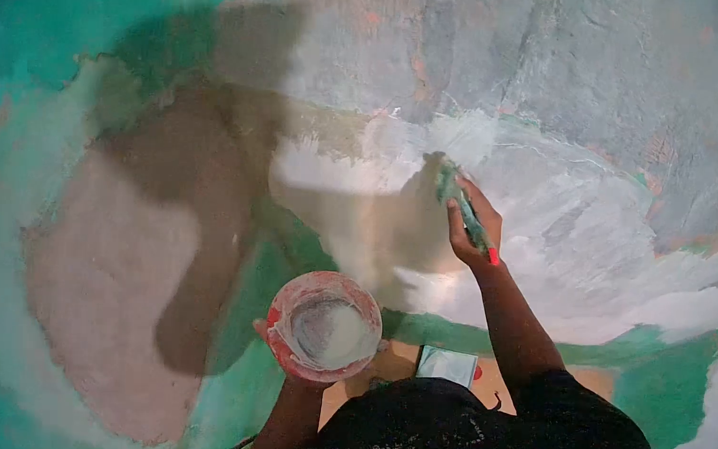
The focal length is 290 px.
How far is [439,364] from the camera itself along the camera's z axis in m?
1.624

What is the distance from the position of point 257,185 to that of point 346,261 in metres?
0.378

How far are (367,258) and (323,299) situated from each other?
450 millimetres

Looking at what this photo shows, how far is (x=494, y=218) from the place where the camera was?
1.227ft

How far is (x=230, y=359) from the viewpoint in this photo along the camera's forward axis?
0.690 metres

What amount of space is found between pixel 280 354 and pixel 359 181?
1.177 ft

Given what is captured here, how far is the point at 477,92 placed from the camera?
348mm

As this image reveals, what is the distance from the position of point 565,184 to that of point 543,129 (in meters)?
0.134

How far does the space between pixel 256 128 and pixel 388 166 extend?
0.257 m

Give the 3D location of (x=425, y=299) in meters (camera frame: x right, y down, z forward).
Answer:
(0.239, 0.269, 1.011)

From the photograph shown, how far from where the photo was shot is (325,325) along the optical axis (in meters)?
0.387

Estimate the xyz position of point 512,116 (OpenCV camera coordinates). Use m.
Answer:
(0.218, -0.152, 0.353)

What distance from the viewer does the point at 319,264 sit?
2.972 feet

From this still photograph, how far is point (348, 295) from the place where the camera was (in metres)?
0.399

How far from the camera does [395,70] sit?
35.7 cm

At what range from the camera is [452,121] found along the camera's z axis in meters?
0.400

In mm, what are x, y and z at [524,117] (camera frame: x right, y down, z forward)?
(235, -149, 347)
